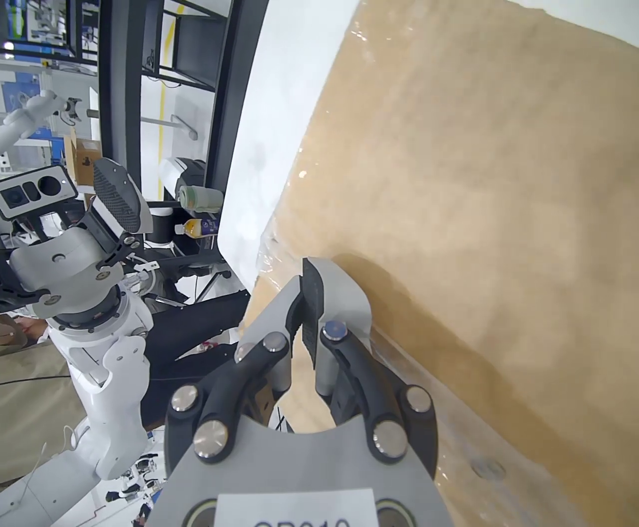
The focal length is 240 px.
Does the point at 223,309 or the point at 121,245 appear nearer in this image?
the point at 121,245

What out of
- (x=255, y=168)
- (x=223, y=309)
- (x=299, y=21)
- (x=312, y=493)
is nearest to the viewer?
(x=312, y=493)

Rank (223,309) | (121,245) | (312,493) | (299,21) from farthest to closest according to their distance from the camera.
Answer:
(223,309) → (299,21) → (121,245) → (312,493)

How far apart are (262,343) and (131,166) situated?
1.877 ft

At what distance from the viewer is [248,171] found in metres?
0.432

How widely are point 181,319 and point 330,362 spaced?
823mm

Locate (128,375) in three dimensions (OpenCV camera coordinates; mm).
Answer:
(-256, 152, 314)

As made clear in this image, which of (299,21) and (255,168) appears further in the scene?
(255,168)

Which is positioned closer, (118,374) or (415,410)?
(415,410)

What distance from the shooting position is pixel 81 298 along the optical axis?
0.199 metres

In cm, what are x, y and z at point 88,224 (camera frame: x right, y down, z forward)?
(-18.5, -3.1, 18.5)

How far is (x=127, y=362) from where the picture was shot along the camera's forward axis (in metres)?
0.305

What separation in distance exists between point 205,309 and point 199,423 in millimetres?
863

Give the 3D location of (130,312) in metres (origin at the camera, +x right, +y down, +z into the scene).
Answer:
(-0.222, 0.059, 0.278)

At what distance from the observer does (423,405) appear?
70 mm

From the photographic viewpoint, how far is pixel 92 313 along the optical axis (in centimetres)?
22.9

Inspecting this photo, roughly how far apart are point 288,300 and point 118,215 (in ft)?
0.529

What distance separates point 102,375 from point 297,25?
52.8cm

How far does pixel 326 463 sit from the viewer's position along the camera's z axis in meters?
0.061

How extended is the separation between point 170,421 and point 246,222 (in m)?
0.424

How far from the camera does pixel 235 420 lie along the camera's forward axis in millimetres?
65

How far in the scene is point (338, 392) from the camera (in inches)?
3.25

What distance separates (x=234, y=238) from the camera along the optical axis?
0.495 m
